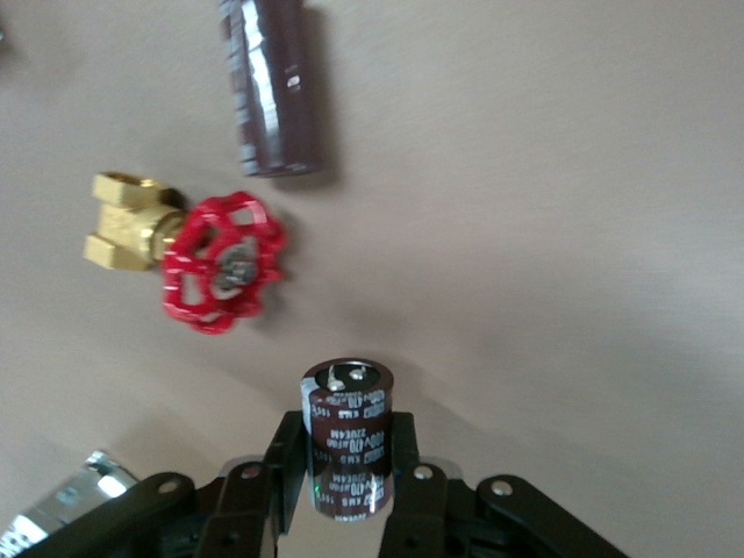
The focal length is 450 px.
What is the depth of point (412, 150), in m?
0.168
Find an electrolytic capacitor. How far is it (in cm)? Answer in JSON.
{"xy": [347, 448], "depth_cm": 14.2}
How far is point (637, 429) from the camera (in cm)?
17.8
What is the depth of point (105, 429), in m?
0.217
